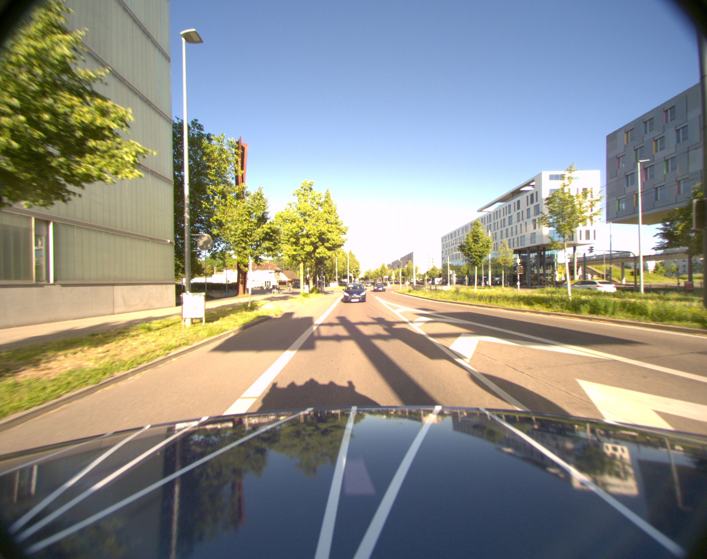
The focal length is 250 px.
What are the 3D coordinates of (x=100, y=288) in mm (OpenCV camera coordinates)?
(-10721, 249, 10457)

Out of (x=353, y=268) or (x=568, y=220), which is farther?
(x=353, y=268)

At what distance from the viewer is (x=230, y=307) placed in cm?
1556

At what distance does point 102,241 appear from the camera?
10.6m

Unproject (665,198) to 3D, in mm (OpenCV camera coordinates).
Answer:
(46699, -12603, 37384)

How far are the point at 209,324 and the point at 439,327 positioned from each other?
28.3 feet

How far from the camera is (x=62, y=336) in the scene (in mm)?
7398

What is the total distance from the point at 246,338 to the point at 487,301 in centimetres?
1252

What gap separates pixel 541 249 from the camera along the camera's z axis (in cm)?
7349

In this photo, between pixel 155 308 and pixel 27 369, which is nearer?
pixel 27 369

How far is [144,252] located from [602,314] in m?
19.9

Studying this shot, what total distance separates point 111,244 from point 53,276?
2.62 m

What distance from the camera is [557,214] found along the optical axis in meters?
12.7

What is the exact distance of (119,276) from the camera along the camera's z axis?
11.4m

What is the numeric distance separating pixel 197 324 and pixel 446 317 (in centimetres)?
1029

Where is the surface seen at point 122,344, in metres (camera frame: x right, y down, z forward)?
(-6.28, 1.67, 6.70)

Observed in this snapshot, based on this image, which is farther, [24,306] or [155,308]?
[155,308]

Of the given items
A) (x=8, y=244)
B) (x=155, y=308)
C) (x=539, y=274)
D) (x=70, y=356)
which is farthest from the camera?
(x=539, y=274)

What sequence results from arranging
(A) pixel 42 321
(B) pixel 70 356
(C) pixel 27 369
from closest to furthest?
1. (C) pixel 27 369
2. (B) pixel 70 356
3. (A) pixel 42 321

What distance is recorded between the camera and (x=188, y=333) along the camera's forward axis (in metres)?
8.22

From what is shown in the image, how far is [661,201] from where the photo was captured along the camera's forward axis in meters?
37.9

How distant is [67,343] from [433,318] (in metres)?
11.6

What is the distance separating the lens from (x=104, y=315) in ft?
34.9
